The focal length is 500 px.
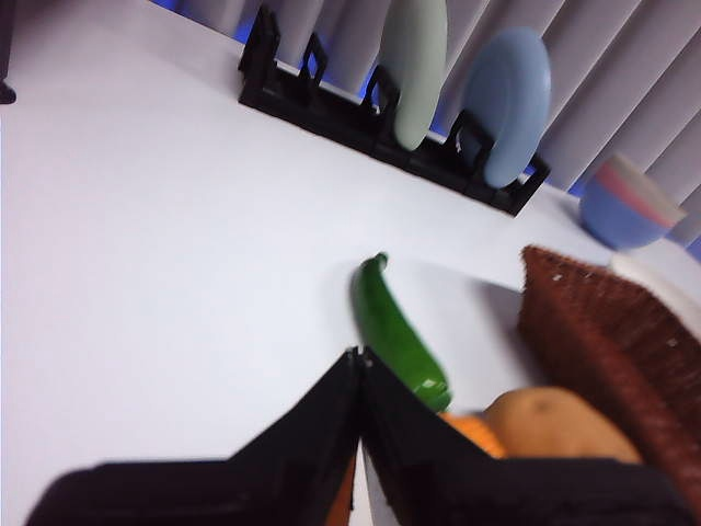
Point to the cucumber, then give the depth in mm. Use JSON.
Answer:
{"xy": [397, 334], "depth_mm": 300}

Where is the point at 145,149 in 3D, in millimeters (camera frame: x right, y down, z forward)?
(-163, -87, 380)

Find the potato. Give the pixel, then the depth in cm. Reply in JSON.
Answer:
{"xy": [559, 429], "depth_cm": 26.5}

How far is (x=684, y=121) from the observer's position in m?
0.969

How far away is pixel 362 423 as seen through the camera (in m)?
0.111

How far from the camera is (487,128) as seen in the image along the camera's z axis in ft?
2.103

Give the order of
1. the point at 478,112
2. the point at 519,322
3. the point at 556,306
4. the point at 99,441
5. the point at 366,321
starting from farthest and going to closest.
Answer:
the point at 478,112, the point at 519,322, the point at 556,306, the point at 366,321, the point at 99,441

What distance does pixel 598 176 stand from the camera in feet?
2.564

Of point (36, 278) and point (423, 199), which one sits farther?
point (423, 199)

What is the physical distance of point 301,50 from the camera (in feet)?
2.355

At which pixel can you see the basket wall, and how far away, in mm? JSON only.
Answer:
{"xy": [602, 351], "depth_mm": 336}

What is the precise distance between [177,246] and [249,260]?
4.7 cm

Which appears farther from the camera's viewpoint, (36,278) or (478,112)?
(478,112)

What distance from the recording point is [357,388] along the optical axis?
0.358 feet

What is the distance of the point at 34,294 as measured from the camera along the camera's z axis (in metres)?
0.241

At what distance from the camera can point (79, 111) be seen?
376 mm

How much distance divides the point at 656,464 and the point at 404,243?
0.868ft

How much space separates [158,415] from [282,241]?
6.92 inches

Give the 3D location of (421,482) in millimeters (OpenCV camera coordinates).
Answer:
(8, 28, 63)
